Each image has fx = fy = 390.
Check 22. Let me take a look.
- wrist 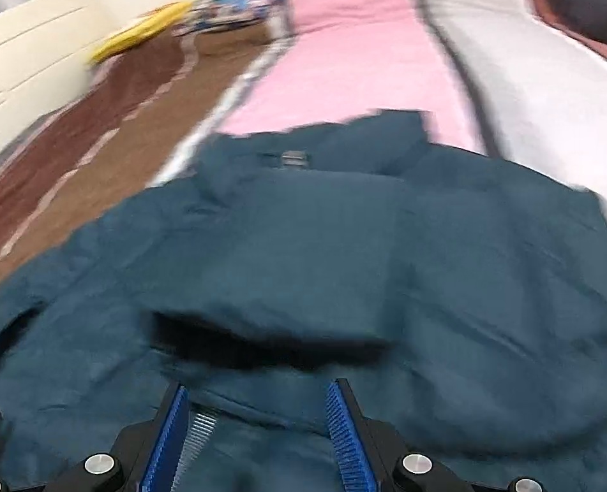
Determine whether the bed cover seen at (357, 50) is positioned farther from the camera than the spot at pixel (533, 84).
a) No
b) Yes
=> b) Yes
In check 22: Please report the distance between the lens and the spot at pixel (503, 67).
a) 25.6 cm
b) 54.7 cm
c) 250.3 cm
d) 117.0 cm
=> b) 54.7 cm
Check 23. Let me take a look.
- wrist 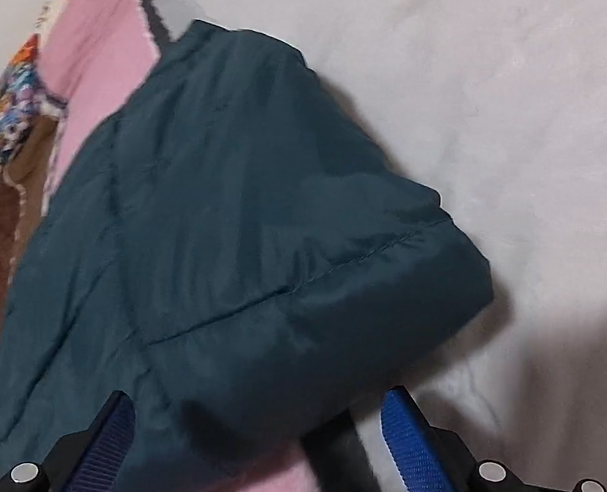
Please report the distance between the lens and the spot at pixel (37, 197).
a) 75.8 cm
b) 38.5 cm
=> a) 75.8 cm
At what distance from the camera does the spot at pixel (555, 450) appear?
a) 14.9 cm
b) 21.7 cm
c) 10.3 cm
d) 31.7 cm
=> c) 10.3 cm
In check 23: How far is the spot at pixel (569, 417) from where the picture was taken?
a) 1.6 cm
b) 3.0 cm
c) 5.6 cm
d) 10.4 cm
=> d) 10.4 cm
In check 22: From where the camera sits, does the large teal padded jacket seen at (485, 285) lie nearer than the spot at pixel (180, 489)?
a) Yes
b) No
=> b) No
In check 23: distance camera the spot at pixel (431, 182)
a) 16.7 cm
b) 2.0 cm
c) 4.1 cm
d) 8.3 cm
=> a) 16.7 cm
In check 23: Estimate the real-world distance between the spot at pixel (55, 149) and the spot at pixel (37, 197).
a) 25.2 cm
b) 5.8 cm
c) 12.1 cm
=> c) 12.1 cm
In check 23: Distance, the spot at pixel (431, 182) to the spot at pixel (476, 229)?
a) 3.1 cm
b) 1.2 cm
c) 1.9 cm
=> a) 3.1 cm
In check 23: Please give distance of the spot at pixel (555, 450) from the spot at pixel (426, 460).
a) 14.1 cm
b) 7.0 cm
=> b) 7.0 cm
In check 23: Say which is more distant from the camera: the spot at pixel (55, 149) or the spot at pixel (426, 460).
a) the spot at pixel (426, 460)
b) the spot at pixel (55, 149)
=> b) the spot at pixel (55, 149)
